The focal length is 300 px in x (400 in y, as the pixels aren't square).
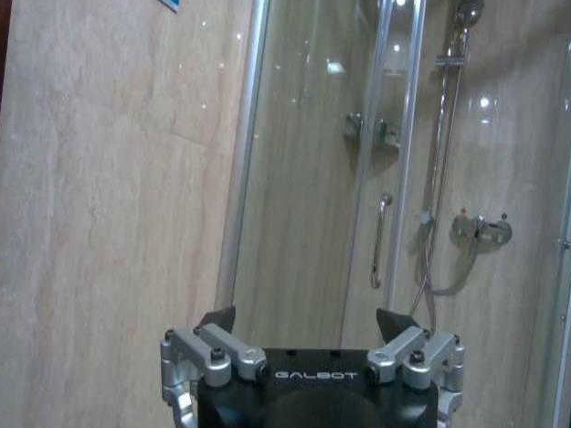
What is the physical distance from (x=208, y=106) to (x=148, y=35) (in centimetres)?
18.4

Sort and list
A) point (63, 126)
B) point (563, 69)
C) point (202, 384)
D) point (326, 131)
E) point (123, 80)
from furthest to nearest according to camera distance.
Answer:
point (563, 69) > point (326, 131) > point (123, 80) > point (63, 126) > point (202, 384)

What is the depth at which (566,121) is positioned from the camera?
109.0 cm

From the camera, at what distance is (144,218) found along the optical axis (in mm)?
693

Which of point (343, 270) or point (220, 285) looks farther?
point (220, 285)

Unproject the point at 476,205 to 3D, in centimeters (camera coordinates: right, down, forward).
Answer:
(79.0, -2.7, 123.0)

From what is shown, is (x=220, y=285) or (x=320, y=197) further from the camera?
(x=220, y=285)

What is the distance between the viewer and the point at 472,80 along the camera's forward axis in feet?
4.212

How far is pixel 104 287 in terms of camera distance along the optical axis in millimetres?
640

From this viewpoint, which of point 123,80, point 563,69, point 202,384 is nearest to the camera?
point 202,384

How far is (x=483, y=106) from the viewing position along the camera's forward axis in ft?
4.113

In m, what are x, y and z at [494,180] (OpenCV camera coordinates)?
(0.849, -0.102, 1.205)

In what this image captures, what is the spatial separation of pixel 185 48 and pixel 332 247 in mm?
506

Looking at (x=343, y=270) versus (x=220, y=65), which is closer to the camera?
(x=343, y=270)

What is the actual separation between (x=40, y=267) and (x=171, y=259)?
0.254 metres

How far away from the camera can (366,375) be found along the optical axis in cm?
13.5

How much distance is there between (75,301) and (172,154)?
0.307 meters

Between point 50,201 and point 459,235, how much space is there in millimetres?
1351

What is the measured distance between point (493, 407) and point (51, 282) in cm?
143.3

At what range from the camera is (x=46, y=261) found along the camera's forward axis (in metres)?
0.561

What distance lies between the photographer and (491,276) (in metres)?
1.175

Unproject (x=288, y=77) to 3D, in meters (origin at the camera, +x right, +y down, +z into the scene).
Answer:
(0.006, -0.284, 0.836)

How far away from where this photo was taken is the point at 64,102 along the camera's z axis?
1.849 feet
